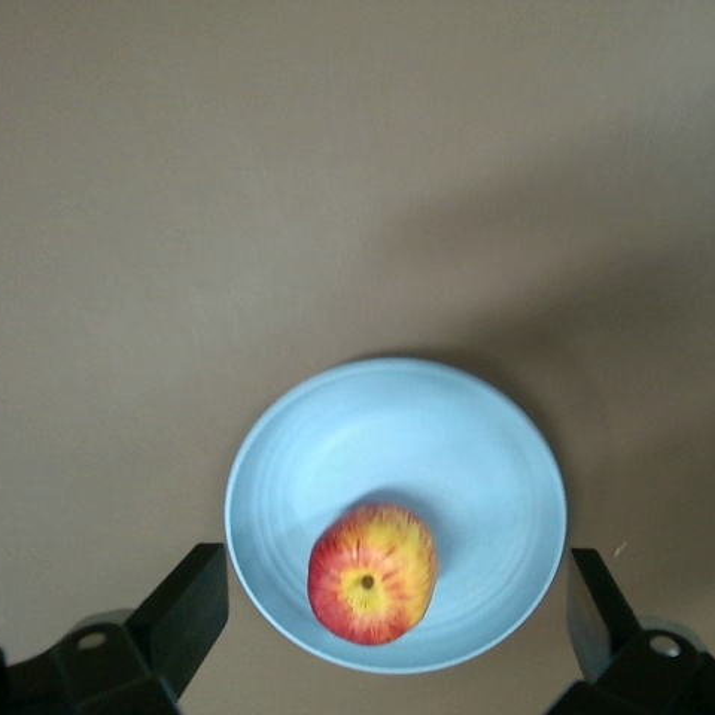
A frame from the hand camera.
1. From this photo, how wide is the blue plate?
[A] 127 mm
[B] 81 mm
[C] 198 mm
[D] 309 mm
[C] 198 mm
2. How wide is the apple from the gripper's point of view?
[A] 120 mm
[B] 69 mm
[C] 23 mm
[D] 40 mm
[B] 69 mm
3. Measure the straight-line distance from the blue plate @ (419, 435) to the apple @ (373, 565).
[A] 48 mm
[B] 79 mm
[B] 79 mm
